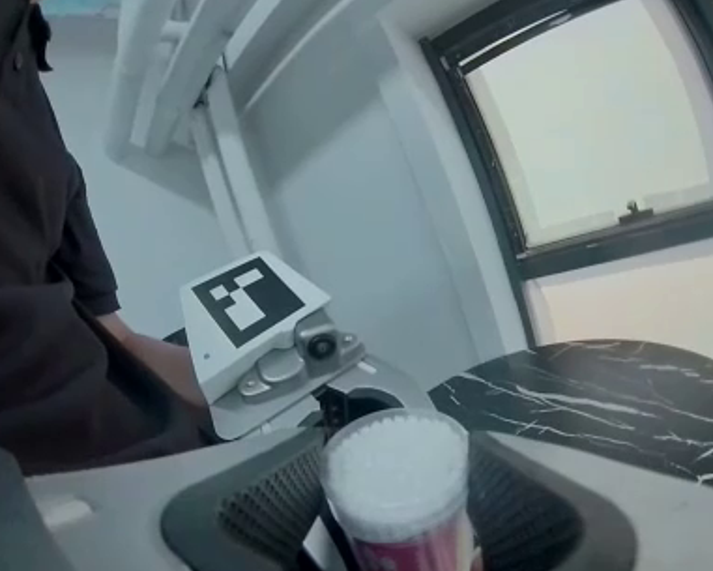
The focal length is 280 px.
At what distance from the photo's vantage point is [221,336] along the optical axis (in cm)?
15.2

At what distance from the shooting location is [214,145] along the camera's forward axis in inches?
40.85

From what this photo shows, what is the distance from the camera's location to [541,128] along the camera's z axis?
757mm

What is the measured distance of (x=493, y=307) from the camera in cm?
72.3

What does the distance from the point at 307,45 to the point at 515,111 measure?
77.5cm

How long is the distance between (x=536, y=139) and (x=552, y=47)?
12.78 inches

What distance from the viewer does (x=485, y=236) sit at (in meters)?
0.801

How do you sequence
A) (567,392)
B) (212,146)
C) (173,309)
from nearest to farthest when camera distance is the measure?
(567,392)
(212,146)
(173,309)

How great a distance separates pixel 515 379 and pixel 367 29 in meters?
1.071

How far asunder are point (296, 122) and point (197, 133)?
430 millimetres

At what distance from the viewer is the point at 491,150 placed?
844mm

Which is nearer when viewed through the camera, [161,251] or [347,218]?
[347,218]

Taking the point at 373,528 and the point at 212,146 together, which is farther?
the point at 212,146

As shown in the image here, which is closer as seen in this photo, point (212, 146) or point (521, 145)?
point (521, 145)

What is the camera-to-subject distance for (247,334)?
0.515 ft

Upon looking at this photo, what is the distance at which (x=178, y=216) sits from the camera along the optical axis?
48.53 inches

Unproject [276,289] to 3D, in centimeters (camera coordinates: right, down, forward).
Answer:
(-5.2, 0.2, 18.3)

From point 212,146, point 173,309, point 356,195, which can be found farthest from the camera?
point 173,309

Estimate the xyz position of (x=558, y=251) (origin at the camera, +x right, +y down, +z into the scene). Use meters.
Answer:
(0.671, -0.117, 0.798)

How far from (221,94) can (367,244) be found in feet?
2.672

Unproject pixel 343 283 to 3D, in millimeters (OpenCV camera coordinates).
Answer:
(-51, -7, 1084)

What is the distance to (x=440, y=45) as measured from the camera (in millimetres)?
800

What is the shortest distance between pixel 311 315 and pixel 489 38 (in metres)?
1.080
